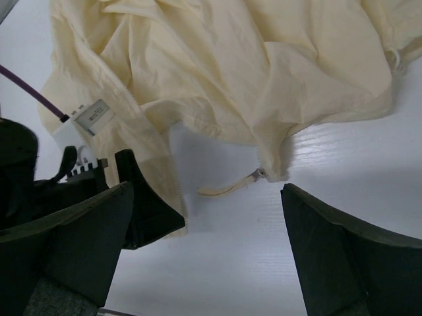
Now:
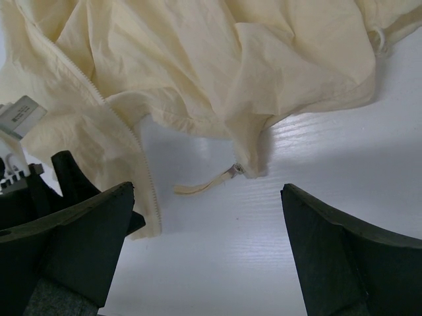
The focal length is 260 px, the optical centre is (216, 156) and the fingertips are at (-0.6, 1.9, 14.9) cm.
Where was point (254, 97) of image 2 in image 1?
[280, 107]
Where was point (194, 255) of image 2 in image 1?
[216, 254]
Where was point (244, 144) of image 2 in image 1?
[269, 149]
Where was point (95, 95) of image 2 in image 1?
[131, 103]
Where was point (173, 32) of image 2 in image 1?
[208, 49]
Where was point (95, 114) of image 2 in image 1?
[130, 120]
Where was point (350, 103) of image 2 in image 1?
[368, 114]
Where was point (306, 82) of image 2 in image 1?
[328, 94]
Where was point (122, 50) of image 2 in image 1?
[158, 63]
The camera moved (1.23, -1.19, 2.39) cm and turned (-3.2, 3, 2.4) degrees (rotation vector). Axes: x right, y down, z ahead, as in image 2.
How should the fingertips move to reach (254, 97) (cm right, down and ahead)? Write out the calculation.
In image 1: (280, 107)
Lens distortion: small
Without the rotation = (280, 107) rotated by (3.2, -3, -2.4) degrees = (264, 90)
Shift in x = 264 - 254 = 10 px
Pixels from centre = 264 - 216 = 48 px
Depth = (focal length · move right - pixels from centre · move ahead) / shift = (260 · 1.23 - 48 · 2.39) / 10 = (319.8 - 114.72) / 10 = 205.08 / 10 = 20.5 cm
Right of the camera = (x - centre x) · depth / focal length = (254 - 216) · 20.5 / 260 = 3.0 cm
Down from the camera = (y - centre y) · depth / focal length = (97 - 156) · 20.5 / 260 = -4.7 cm
Offset = (right, down, depth) - fingertips = (3.0, -4.7, 20.5) - (-0.6, 1.9, 14.9) = (3.6, -6.6, 5.6) cm
Would the fingertips close on that exact spot? no
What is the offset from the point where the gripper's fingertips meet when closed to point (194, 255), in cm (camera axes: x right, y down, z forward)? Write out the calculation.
In image 1: (216, 254)
Lens distortion: small
Without the rotation = (216, 254) rotated by (3.2, -3, -2.4) degrees = (206, 238)
Shift in y = 238 - 255 = -17 px
Pixels from centre = 238 - 156 = 82 px
Depth = (focal length · move down - pixels from centre · move ahead) / shift = (260 · (-1.19) - 82 · 2.39) / (-17) = (-309.4 - 195.98) / (-17) = -505.38 / (-17) = 29.7 cm
Right of the camera = (x - centre x) · depth / focal length = (194 - 216) · 29.7 / 260 = -2.5 cm
Down from the camera = (y - centre y) · depth / focal length = (255 - 156) · 29.7 / 260 = 11.3 cm
Offset = (right, down, depth) - fingertips = (-2.5, 11.3, 29.7) - (-0.6, 1.9, 14.9) = (-1.9, 9.4, 14.8) cm
Would the fingertips close on that exact spot? no
